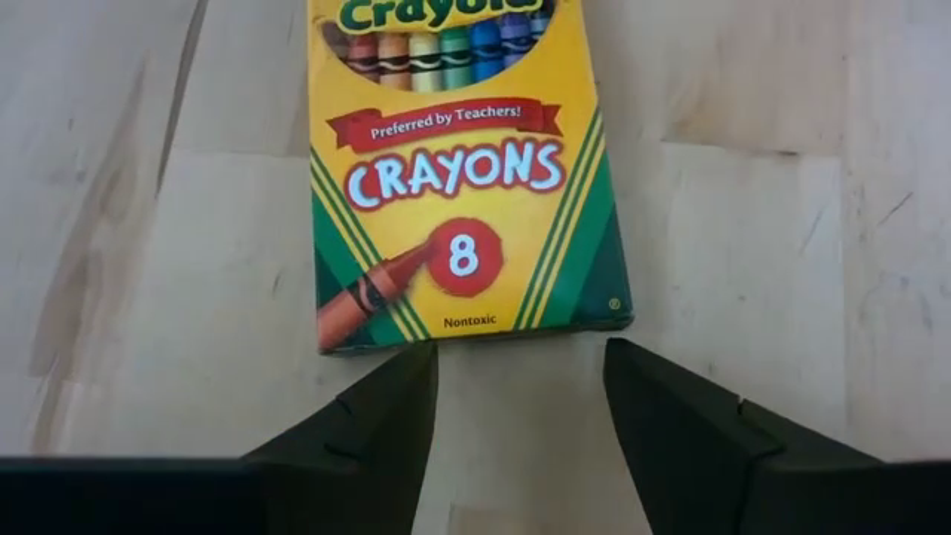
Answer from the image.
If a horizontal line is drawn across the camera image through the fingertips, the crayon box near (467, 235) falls above it.
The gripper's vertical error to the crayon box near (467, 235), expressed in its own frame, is 2.6 centimetres up.
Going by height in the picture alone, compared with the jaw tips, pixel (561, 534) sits lower.
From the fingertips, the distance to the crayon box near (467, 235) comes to 3.0 centimetres.
